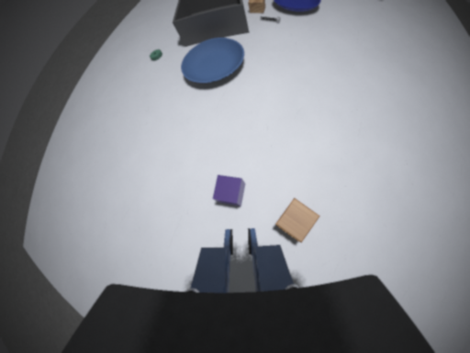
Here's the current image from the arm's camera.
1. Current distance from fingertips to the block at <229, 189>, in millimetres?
~90 mm
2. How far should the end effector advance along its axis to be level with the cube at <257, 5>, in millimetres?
~253 mm
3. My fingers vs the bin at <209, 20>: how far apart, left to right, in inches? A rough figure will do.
left: 2 in
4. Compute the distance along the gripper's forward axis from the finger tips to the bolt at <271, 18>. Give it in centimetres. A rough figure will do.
~24 cm
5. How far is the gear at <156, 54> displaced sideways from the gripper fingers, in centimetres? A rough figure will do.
left: 15 cm
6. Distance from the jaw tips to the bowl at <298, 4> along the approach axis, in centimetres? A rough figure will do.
~26 cm
